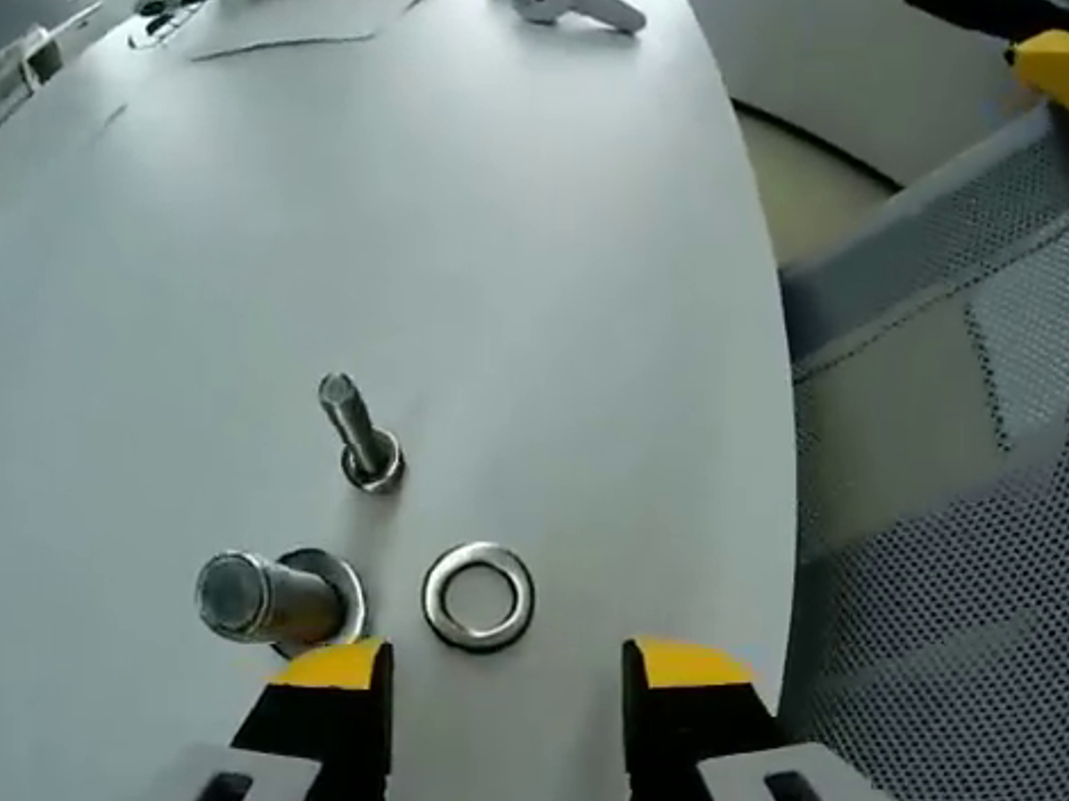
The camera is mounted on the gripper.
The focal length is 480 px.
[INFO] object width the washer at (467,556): 35mm
